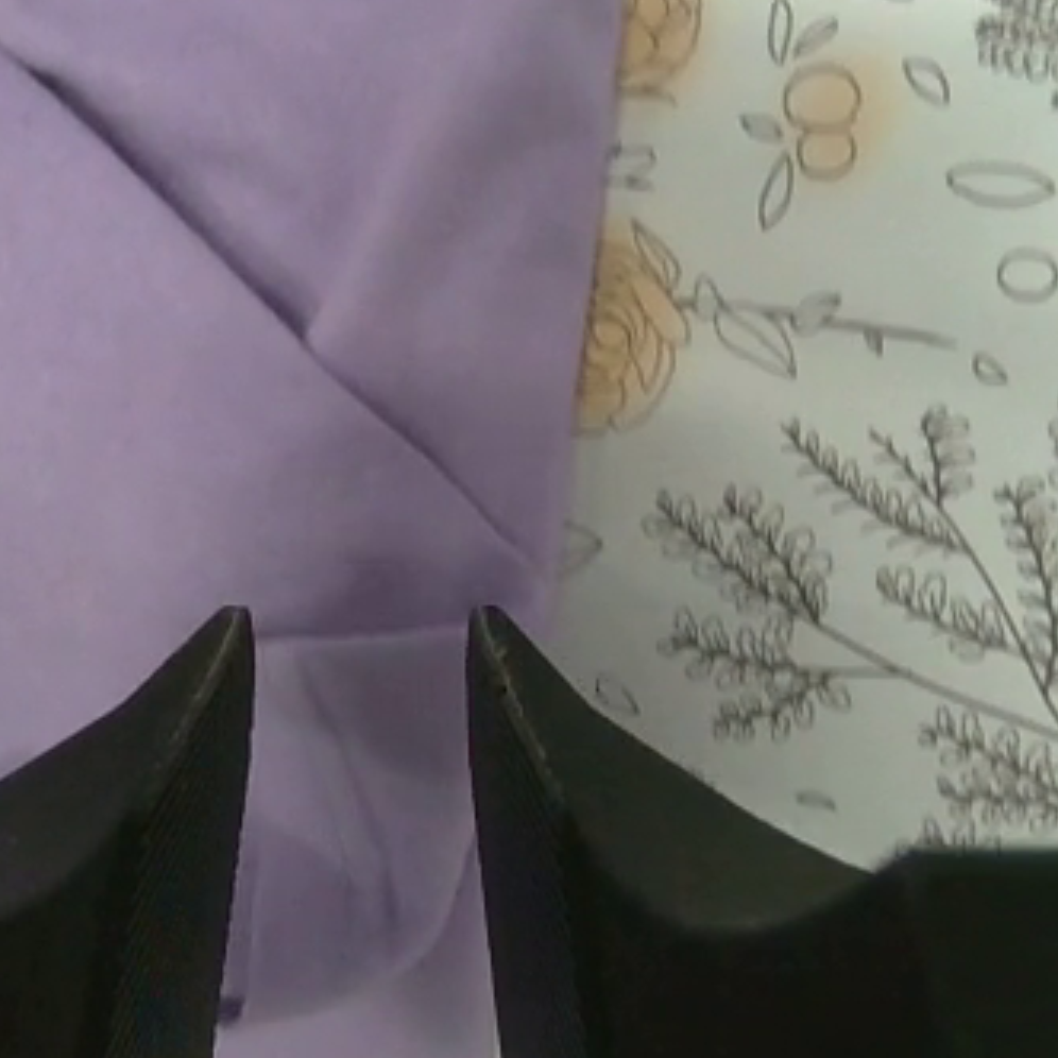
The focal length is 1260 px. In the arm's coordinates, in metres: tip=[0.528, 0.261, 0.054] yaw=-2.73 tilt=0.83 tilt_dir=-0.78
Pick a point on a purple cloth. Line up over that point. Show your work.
Purple cloth: pixel (23, 269)
Going straight down, the gripper lands at: (432, 593)
Offset right in the picture ≈ -0.064 m
Offset up in the picture ≈ 0.046 m
Picture right, in the arm's axes = (cos(yaw), sin(yaw)) = (cos(-2.73), sin(-2.73)) = (-0.916, -0.400)
Picture up, in the arm's axes = (-sin(yaw), cos(yaw)) = (0.400, -0.916)
Move = offset right * picture right + offset up * picture up = -0.064 * (-0.916, -0.400) + 0.046 * (0.400, -0.916) = (0.077, -0.017) m
Goal = tip + move = (0.528, 0.261) + (0.077, -0.017) = (0.605, 0.244) m
Distance to move = sqrt(0.077^2 + (-0.017)^2) = 0.079 m
Lined up already (within 0.02 m)? 0.079 >= 0.02, so no
